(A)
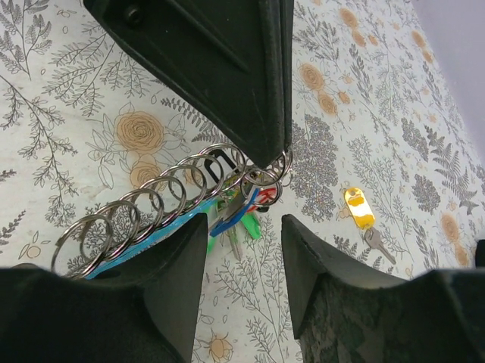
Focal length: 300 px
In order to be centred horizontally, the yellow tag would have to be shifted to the left.
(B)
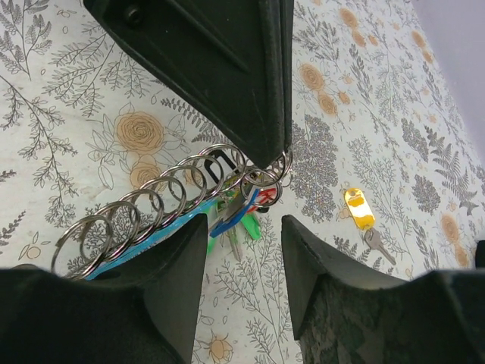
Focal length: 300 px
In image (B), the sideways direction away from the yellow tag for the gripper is left.
